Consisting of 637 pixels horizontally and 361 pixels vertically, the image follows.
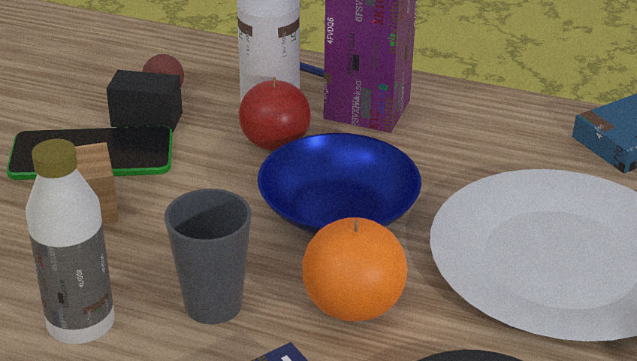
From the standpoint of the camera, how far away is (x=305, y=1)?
2774 mm

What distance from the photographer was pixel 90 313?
83.2 centimetres

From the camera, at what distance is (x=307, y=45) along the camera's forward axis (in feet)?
8.51

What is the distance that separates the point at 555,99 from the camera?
44.79 inches

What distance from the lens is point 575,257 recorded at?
0.93 meters

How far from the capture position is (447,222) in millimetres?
949

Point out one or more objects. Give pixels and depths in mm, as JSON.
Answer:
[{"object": "plate", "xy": [544, 252], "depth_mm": 933}, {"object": "bottle", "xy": [68, 247], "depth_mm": 789}]

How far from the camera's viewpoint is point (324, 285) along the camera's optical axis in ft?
2.72

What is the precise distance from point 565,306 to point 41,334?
1.355 ft

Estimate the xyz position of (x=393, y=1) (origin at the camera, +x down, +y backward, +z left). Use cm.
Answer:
(-16.3, -100.0, -6.8)

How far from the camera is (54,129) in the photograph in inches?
42.62

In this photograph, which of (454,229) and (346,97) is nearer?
(454,229)

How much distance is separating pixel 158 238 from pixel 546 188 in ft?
1.15

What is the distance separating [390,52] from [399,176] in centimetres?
12.2

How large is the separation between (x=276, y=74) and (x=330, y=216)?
0.579ft

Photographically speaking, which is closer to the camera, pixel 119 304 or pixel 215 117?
pixel 119 304

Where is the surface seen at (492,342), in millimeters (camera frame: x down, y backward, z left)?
(125, -851, -134)

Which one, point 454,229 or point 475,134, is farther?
point 475,134
